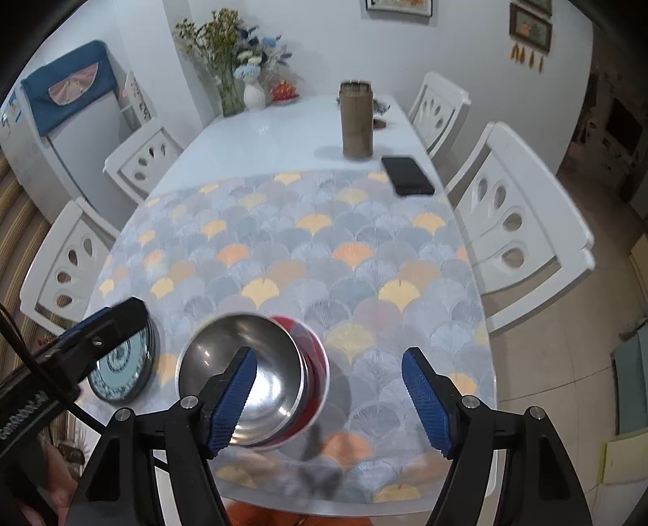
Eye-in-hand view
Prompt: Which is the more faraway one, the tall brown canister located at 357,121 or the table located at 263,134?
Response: the table

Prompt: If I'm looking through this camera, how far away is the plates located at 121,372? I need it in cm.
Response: approximately 27.8 centimetres

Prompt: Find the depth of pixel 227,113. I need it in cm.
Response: approximately 82.0 centimetres

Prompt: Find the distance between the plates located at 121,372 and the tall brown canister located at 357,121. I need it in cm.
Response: approximately 63.0 centimetres

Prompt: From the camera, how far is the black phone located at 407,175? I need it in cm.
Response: approximately 44.2 centimetres

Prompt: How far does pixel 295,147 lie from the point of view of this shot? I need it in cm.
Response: approximately 58.1 centimetres

